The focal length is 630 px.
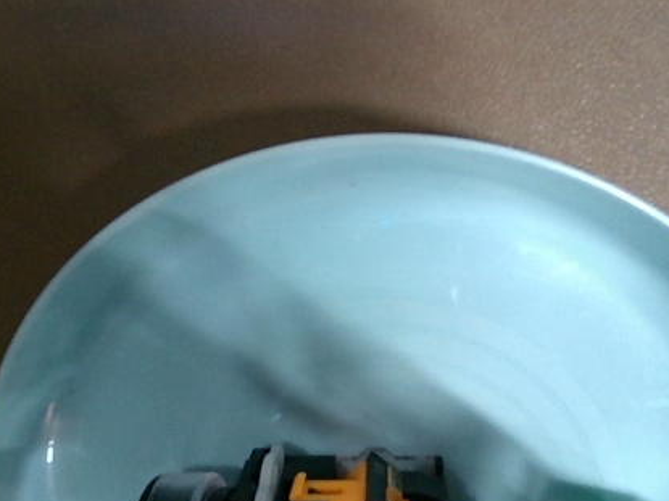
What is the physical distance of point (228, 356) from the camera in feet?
0.451

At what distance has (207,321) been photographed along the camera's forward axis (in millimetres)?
135

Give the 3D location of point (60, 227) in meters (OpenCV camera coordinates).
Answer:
(-0.061, -0.005, 0.139)

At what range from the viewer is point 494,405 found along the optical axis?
0.134 metres

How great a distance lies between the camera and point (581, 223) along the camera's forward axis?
0.120m

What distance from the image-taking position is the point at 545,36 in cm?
12.0

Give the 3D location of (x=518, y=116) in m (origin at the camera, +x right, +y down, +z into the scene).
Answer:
(0.036, -0.026, 0.124)

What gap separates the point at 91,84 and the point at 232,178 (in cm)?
4.0

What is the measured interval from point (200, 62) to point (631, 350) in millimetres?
105

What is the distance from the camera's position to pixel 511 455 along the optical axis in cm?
13.6

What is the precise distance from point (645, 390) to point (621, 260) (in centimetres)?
3.0

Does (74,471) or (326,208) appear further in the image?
(74,471)

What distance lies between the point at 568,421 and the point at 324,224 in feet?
0.222

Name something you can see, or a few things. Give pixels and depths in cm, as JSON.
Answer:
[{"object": "light blue plate", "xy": [450, 277], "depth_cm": 12.8}]

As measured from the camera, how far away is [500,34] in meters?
0.121

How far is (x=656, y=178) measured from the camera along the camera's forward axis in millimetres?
124
